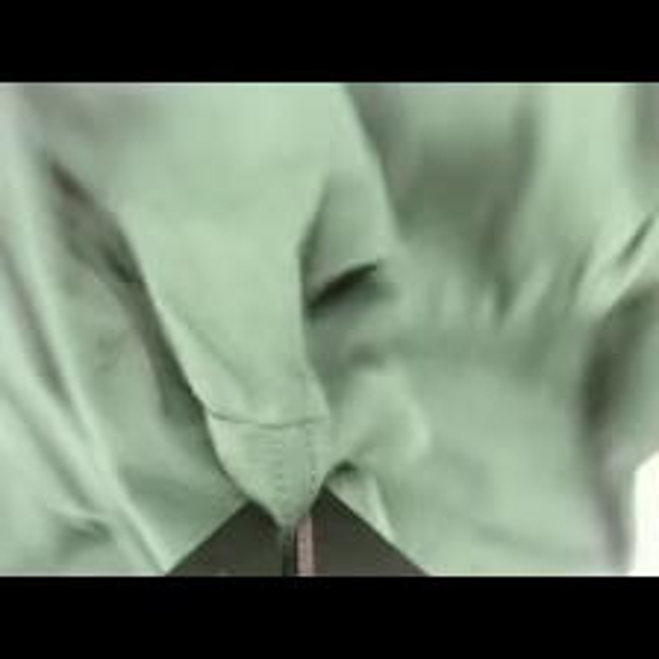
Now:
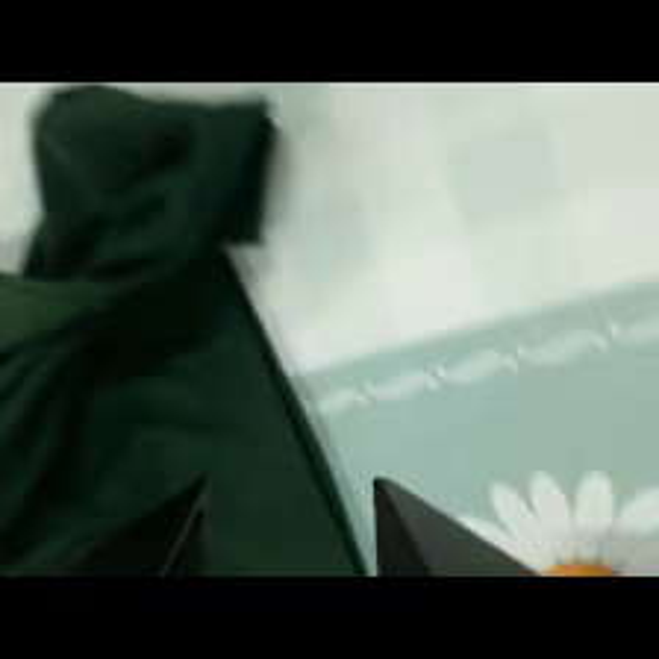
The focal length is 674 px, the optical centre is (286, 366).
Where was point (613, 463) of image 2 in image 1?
out of view
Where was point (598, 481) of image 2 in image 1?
out of view
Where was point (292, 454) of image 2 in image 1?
out of view
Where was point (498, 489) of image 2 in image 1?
out of view
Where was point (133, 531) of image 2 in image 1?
on the gripper
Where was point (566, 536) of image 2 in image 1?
out of view
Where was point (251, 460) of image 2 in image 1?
out of view
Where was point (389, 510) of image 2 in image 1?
on the gripper
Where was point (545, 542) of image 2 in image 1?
out of view
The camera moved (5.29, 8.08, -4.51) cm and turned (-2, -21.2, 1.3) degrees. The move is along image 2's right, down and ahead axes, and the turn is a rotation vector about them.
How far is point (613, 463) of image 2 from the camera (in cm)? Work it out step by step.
Same point in image 1: out of view, so can't triangulate
Estimated depth ≈ 28.6 cm
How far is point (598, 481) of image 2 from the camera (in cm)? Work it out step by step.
Same point in image 1: out of view, so can't triangulate
Estimated depth ≈ 29.1 cm
